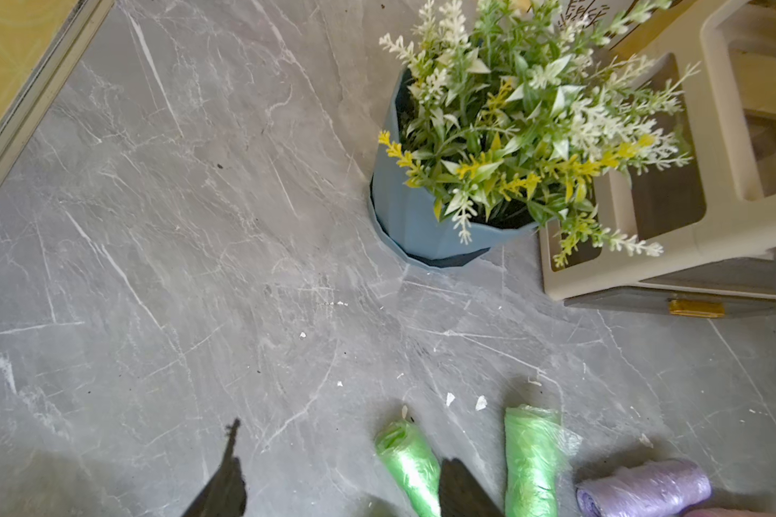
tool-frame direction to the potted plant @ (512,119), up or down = up
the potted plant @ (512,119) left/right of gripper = right
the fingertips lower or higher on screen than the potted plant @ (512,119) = lower
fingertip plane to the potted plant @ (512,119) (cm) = 14.5
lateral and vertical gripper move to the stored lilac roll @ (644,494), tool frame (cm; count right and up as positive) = (24.9, -19.2)
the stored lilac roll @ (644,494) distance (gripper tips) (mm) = 338
